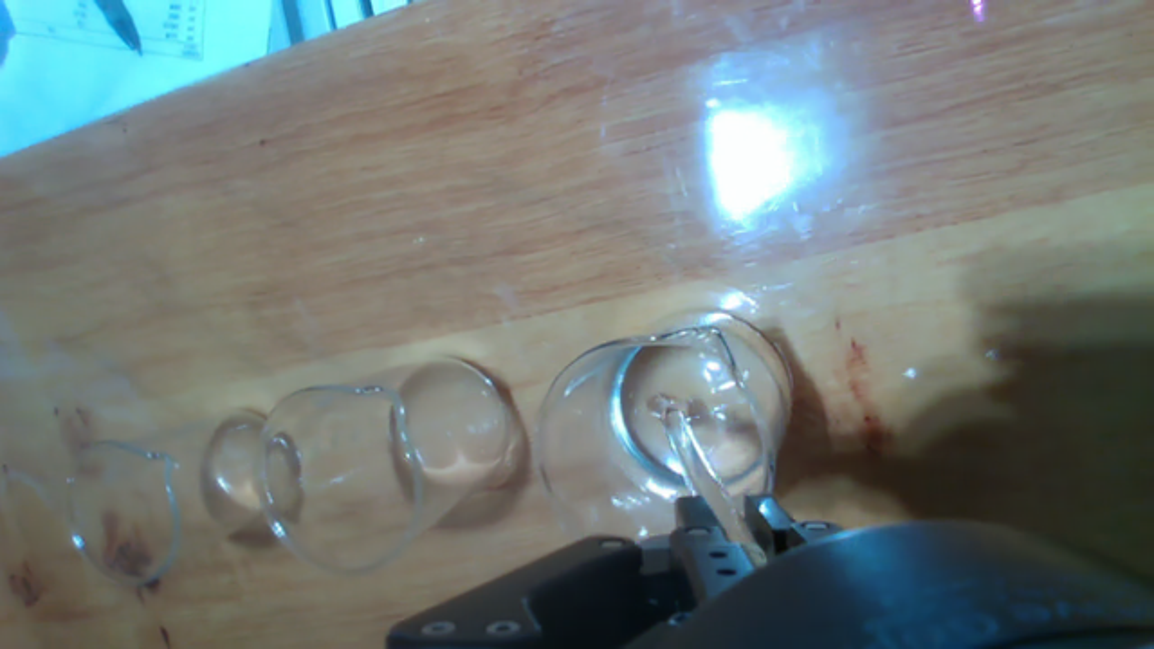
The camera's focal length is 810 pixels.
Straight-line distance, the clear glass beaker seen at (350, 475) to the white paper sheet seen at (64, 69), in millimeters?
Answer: About 297 mm.
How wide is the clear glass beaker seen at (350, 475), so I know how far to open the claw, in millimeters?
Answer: It's about 93 mm across.
